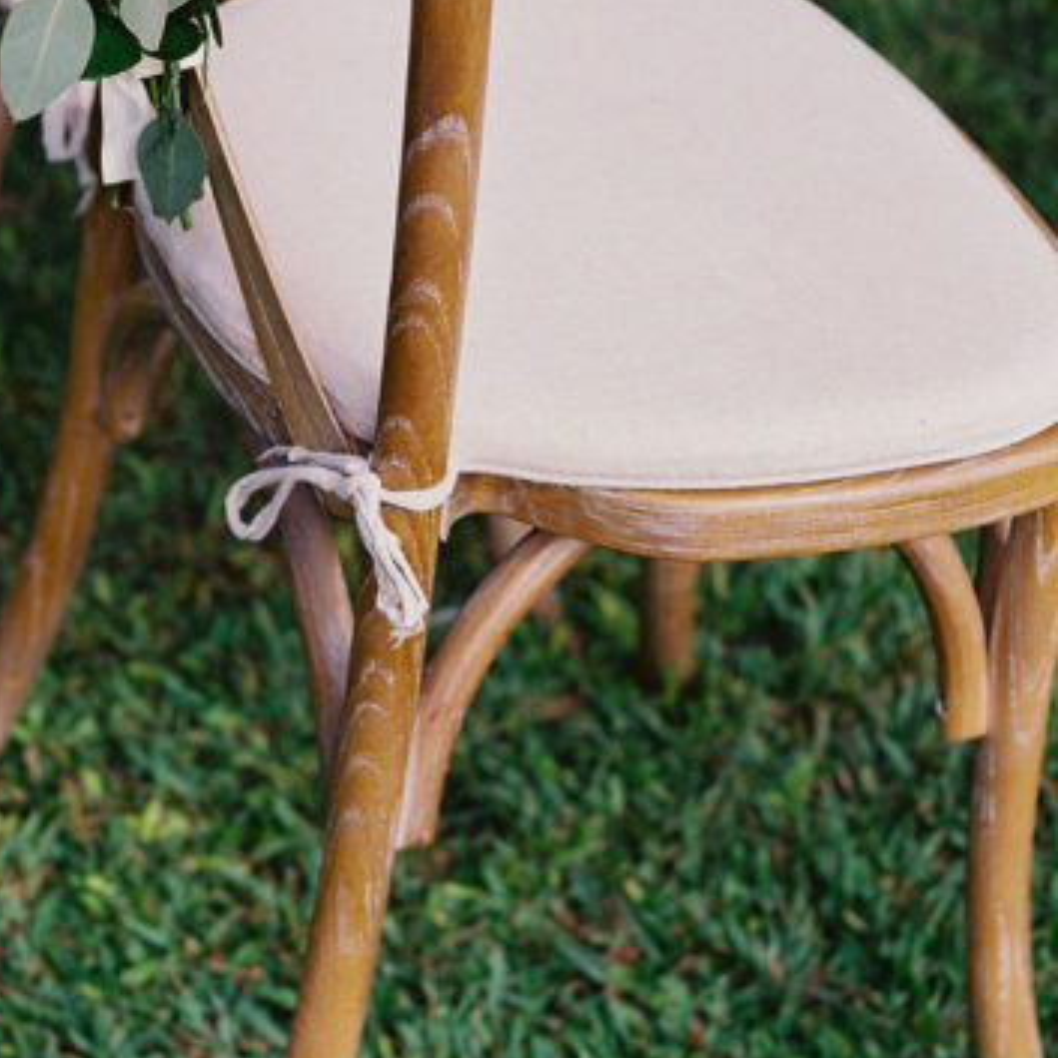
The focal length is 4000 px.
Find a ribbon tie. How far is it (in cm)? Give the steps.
Position in the image: (364, 511)
Edge pixels: (259, 463), (427, 597)
Size in pixels = √((427 - 259)² + (597 - 463)²) = 215 px
True size ≈ 9.3 cm
Distance = focal length · true size / size in pixels = 4000 · 9.3 / 215 = 173.0 cm
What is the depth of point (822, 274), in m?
1.825
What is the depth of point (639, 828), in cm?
221.6
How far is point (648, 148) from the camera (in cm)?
188.0
